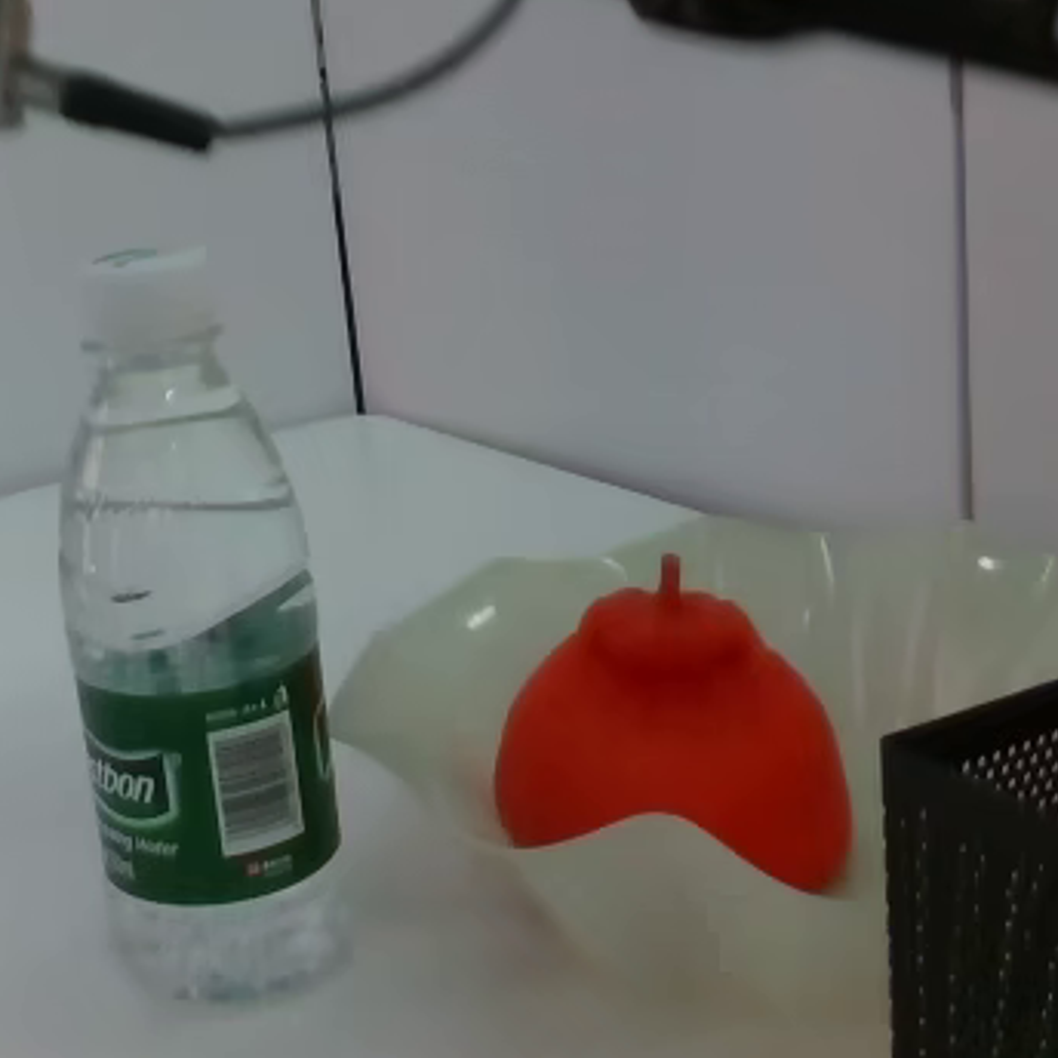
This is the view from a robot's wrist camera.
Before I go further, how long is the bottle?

About 17.6 cm

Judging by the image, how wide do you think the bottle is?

About 5.8 cm

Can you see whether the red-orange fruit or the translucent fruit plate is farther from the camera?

The translucent fruit plate

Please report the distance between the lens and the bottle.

About 42.0 cm

